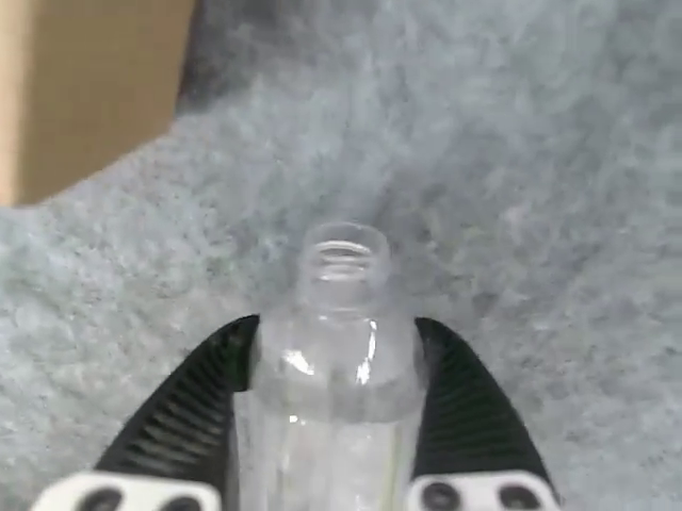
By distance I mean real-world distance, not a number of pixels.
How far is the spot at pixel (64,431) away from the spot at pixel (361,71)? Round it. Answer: 0.15 metres
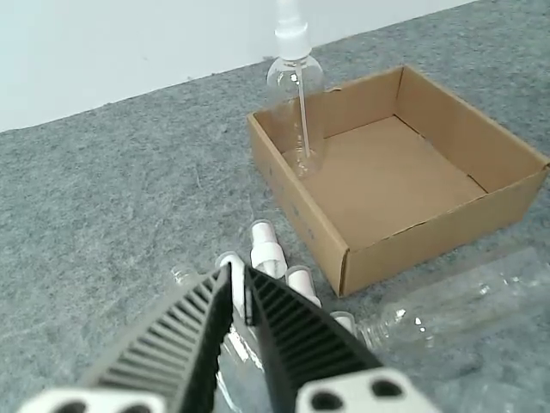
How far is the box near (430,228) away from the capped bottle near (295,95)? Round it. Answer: 0.15 metres
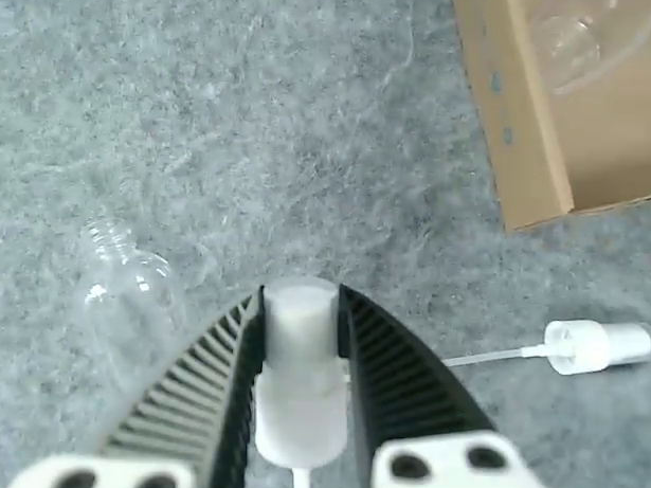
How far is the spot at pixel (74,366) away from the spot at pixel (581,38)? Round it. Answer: 0.28 metres
